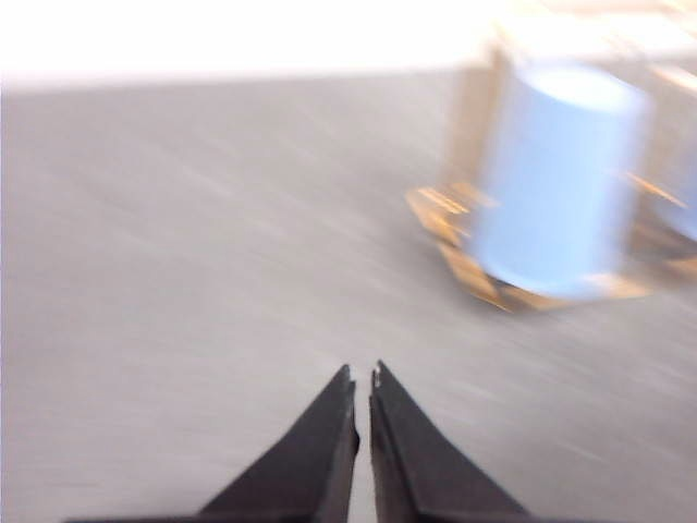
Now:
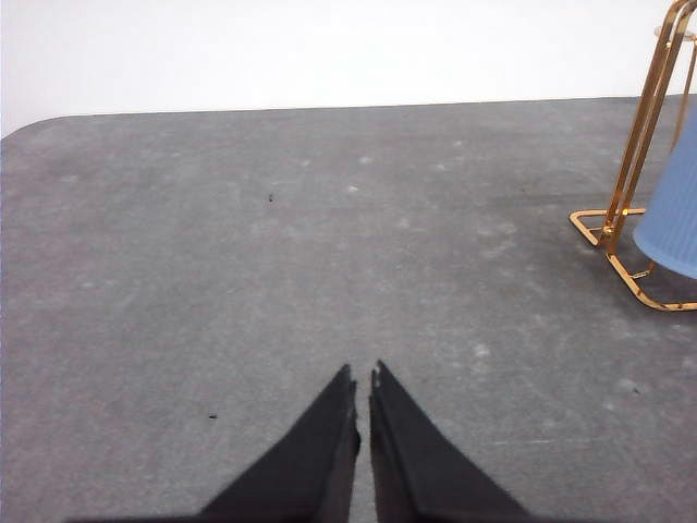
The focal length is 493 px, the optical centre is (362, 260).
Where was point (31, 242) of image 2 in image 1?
out of view
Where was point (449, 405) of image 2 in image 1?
hidden
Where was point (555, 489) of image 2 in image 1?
hidden
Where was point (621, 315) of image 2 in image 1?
[466, 316]
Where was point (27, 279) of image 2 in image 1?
out of view
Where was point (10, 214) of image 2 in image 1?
out of view
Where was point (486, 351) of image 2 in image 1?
hidden
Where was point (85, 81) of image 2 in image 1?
out of view
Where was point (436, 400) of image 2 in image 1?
hidden
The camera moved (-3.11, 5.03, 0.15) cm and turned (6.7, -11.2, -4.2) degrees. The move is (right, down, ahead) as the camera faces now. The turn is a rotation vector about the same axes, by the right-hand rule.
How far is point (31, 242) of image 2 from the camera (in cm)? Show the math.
In image 1: out of view, so can't triangulate
Estimated depth ~ 40.8 cm
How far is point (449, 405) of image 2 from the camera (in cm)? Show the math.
In image 1: hidden, so can't triangulate
Estimated depth ~ 25.7 cm
